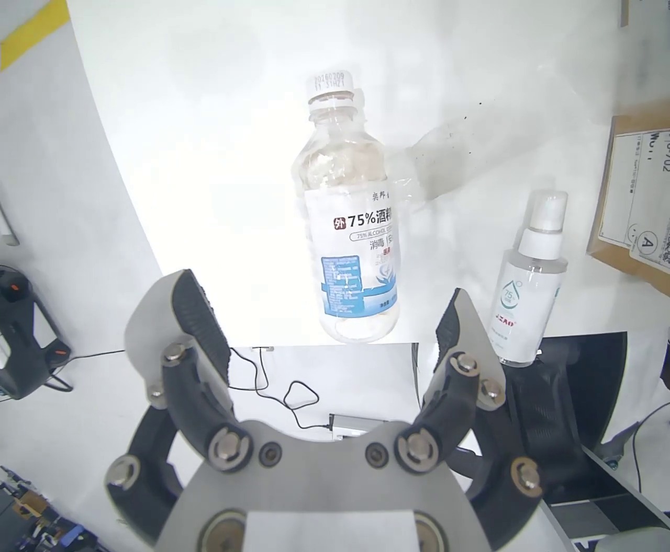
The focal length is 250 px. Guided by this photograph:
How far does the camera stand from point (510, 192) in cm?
18.7

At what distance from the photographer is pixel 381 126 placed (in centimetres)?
18.2

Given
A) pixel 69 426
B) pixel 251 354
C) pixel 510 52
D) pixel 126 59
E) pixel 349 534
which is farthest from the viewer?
pixel 69 426

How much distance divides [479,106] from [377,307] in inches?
6.23

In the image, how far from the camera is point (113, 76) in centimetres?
18.9

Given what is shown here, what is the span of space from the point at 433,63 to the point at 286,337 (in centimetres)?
27.0

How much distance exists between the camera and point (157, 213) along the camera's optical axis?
0.777 feet

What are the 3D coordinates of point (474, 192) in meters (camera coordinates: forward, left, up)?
(0.191, -0.116, 0.066)

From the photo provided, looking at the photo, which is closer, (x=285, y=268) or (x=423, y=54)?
(x=423, y=54)

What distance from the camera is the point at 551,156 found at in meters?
0.17

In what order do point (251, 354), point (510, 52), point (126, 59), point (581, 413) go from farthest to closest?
1. point (251, 354)
2. point (581, 413)
3. point (126, 59)
4. point (510, 52)

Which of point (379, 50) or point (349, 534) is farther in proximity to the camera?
point (379, 50)

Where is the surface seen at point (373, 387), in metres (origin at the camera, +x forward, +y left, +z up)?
(1.092, -0.215, -0.483)

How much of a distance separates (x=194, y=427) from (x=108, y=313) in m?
1.51

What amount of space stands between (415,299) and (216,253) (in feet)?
0.65

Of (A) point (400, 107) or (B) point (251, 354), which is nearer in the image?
(A) point (400, 107)

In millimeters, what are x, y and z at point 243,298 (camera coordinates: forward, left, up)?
(265, 87, -22)

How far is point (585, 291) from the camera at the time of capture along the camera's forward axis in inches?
8.17

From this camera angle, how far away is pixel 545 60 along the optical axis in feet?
0.48

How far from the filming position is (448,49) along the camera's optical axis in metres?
0.16

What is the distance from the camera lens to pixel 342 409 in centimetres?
117.6

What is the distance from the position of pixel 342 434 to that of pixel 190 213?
4.100 ft

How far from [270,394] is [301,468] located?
4.277 feet
